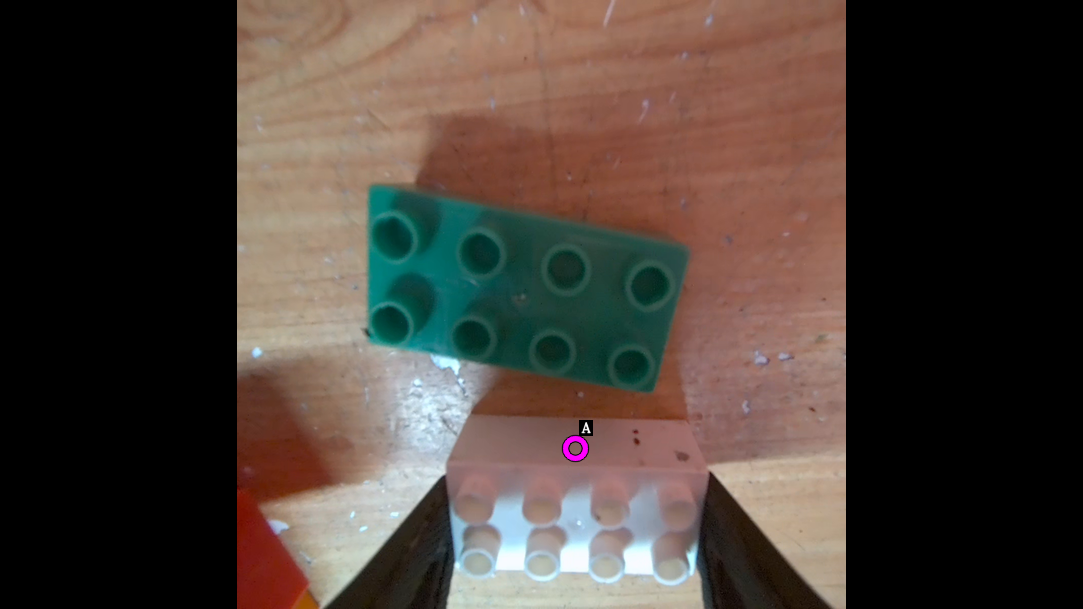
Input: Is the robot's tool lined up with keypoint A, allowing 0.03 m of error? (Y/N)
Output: Y
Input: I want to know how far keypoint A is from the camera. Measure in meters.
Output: Keypoint A sits about 0.089 m away.
